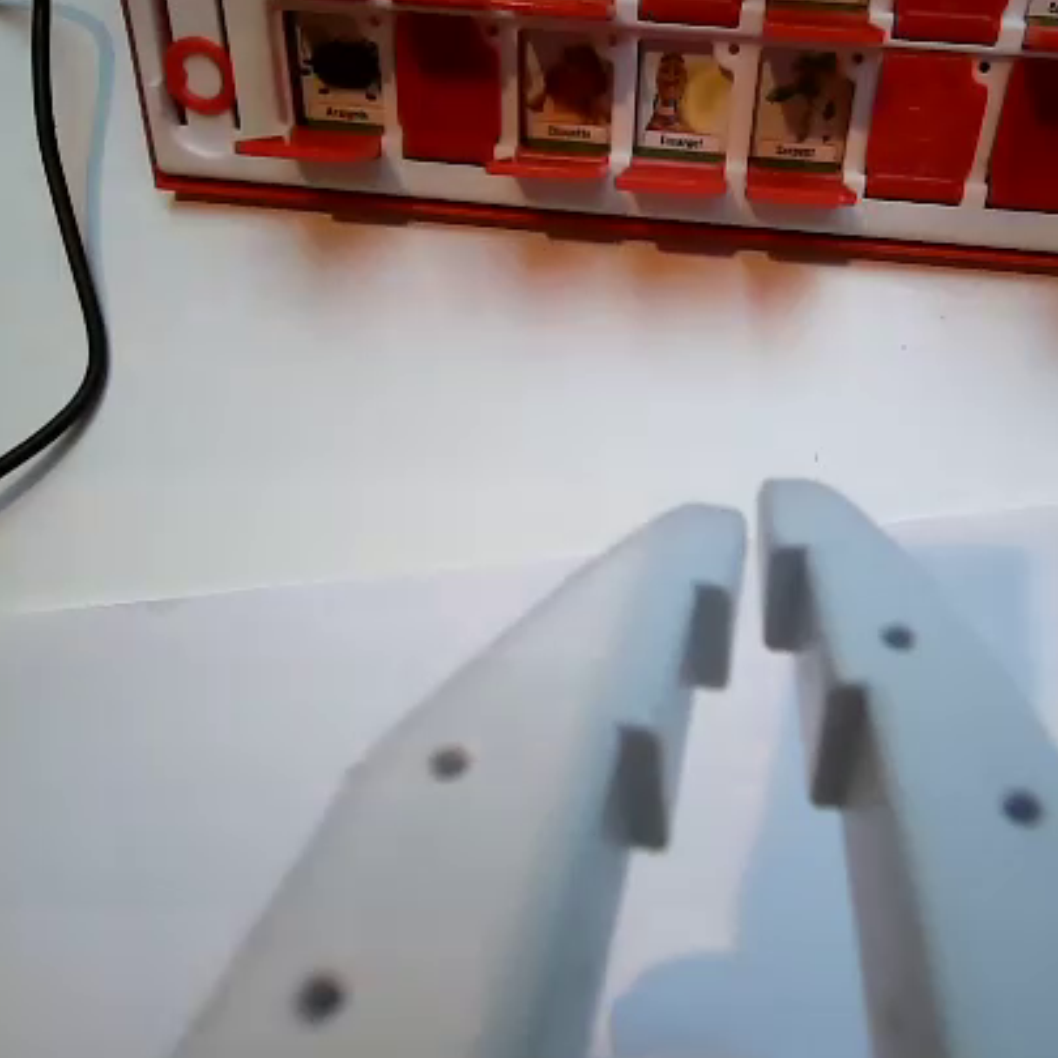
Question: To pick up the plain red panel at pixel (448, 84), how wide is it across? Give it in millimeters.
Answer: Best guess: 27 millimeters.

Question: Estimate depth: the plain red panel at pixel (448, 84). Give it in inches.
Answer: Approximately 9.4 inches.

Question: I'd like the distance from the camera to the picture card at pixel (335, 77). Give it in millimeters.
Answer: The depth is 240 millimeters.

